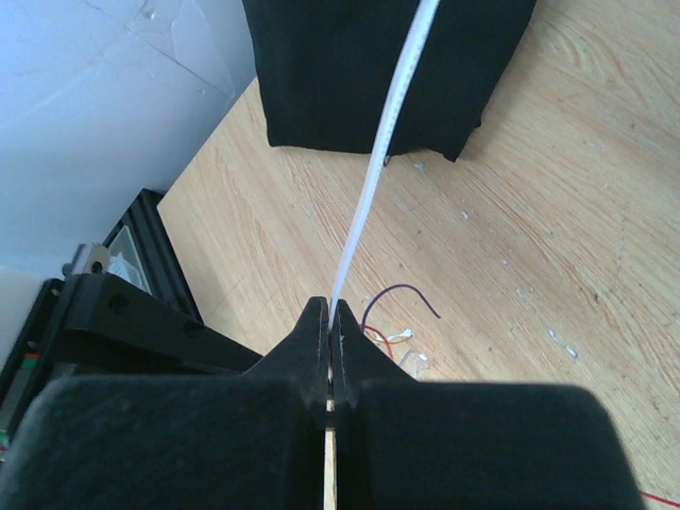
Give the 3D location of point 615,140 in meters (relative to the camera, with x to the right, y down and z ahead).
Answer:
(0.198, -0.085, 0.299)

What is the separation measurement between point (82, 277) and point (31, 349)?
0.03 meters

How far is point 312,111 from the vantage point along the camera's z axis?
1.396 ft

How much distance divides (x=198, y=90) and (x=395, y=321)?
454mm

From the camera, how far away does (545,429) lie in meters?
0.03

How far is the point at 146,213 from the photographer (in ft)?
2.10

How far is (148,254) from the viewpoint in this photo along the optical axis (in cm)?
61.0

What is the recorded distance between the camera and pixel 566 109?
1.058 ft

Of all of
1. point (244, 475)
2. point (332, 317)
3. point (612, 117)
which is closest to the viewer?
point (244, 475)

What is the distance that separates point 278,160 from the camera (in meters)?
0.50

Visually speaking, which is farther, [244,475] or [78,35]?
[78,35]

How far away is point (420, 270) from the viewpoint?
0.37 metres

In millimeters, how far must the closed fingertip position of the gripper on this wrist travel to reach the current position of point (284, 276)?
313

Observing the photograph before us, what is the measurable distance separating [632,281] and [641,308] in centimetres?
1.9

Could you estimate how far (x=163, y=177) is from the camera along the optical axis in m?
0.67

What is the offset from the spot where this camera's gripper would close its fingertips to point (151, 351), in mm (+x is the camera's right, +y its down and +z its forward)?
(-67, 18, 9)

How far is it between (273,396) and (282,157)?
1.569 feet

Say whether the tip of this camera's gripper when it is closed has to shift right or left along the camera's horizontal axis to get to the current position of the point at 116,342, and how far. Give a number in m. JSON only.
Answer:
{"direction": "left", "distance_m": 0.077}

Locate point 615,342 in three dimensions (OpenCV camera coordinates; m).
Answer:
(0.183, 0.057, 0.276)

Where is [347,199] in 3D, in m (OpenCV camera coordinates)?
(0.005, -0.060, 0.427)

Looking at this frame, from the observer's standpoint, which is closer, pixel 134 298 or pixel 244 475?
pixel 244 475

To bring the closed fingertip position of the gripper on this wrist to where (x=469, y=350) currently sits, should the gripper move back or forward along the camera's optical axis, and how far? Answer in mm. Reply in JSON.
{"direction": "forward", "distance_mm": 180}

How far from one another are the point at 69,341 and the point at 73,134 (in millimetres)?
528

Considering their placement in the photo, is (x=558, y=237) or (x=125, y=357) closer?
(x=125, y=357)

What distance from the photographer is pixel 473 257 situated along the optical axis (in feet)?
1.12

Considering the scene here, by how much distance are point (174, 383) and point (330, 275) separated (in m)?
0.39

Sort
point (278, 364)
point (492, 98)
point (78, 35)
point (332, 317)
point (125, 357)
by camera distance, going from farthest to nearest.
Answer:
point (78, 35), point (492, 98), point (125, 357), point (332, 317), point (278, 364)
